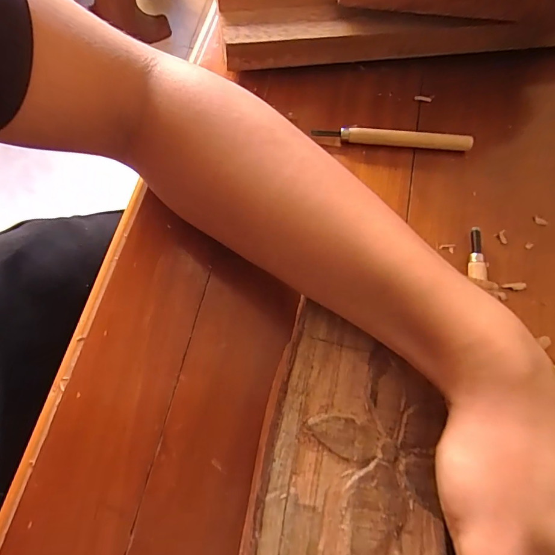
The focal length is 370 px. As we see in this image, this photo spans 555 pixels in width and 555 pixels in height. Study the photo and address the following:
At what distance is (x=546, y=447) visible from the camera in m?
0.131

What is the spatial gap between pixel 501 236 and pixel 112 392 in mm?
294

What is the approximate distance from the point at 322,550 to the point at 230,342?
0.120 metres

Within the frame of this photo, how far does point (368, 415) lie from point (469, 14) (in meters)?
0.310

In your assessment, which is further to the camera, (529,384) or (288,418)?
(288,418)

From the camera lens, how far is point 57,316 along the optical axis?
325 mm

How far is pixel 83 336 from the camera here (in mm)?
241

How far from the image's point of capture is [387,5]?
283 mm

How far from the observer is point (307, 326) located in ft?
0.678

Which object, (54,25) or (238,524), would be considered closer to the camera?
(54,25)

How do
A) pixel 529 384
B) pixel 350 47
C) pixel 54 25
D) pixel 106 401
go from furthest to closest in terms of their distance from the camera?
pixel 350 47
pixel 106 401
pixel 54 25
pixel 529 384

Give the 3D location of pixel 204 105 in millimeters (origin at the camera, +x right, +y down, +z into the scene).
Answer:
(-37, -88, 187)

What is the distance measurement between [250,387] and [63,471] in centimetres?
11.6

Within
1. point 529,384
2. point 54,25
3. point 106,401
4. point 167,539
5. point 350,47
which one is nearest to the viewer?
point 529,384

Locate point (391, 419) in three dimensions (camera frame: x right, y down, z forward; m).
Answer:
(0.060, 0.074, 0.191)

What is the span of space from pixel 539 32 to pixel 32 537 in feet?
1.668

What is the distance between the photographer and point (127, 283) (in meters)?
0.254

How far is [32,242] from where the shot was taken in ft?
1.111

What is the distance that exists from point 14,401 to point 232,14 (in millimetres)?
378

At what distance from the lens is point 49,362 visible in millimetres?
328

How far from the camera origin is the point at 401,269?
156mm

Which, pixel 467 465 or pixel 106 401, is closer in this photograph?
pixel 467 465

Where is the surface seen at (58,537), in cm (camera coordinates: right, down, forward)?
(-12.0, 14.2, 20.0)
